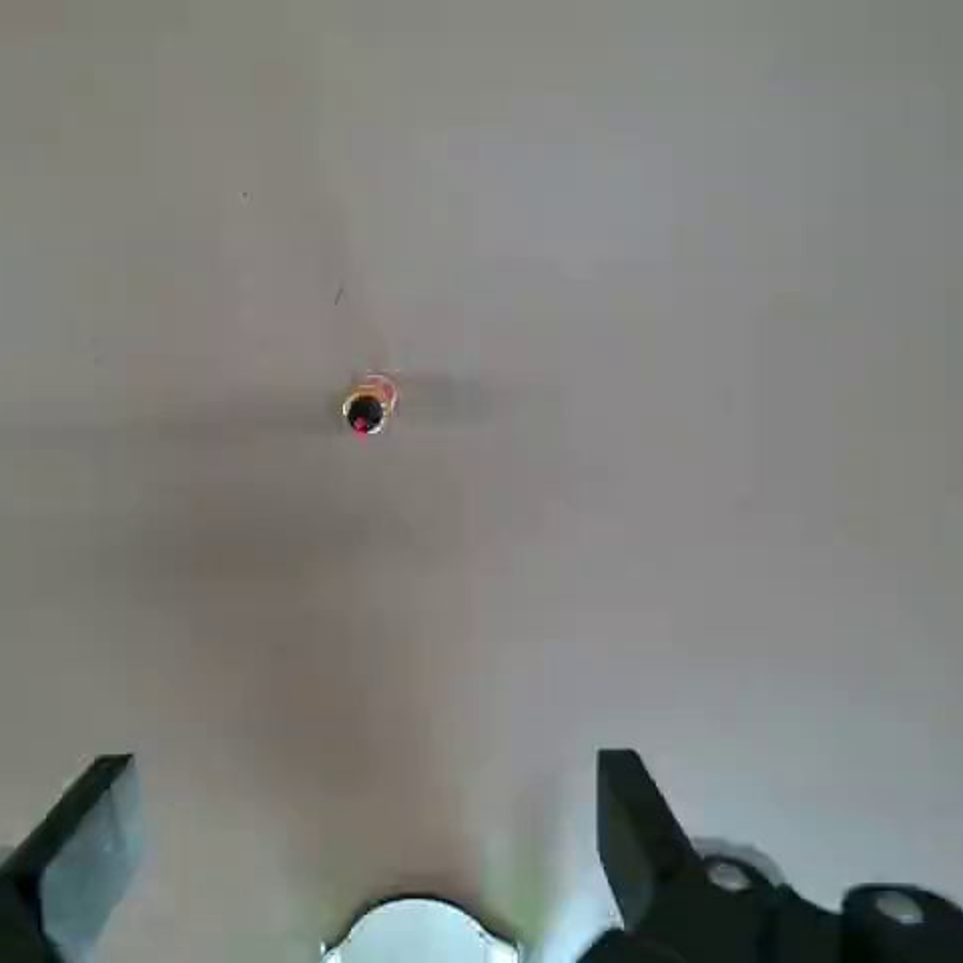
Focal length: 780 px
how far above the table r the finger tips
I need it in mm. 470
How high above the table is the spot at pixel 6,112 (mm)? 0
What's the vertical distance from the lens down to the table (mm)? 606
